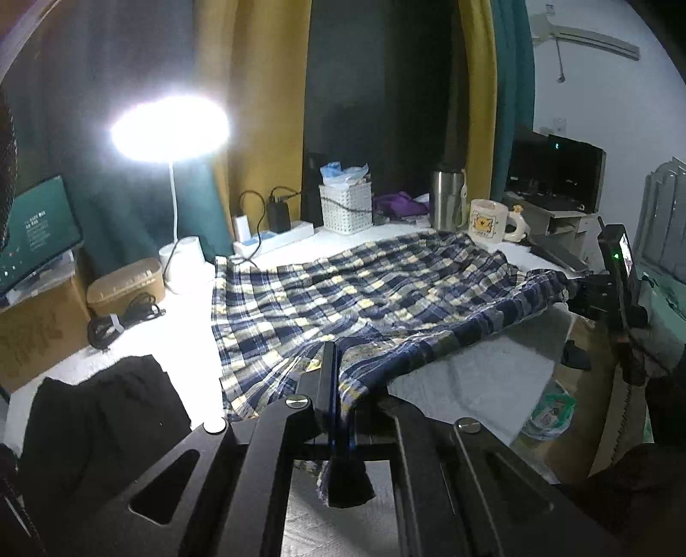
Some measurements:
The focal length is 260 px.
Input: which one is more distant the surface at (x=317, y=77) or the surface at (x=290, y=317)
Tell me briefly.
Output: The surface at (x=317, y=77) is further.
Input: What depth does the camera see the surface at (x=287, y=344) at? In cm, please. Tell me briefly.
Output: That's 28.8 centimetres.
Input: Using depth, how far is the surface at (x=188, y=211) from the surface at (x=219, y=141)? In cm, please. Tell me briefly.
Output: Straight line: 13.9 centimetres.
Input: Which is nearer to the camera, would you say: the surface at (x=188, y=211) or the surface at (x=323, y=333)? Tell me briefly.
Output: The surface at (x=323, y=333) sits closer.
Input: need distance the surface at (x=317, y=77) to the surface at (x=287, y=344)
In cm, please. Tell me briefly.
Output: It comes to 62.2 centimetres.
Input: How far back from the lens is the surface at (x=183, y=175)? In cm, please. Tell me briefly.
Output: 35.6 centimetres from the camera.
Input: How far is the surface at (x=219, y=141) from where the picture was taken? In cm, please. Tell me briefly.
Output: Depth: 38.1 centimetres.
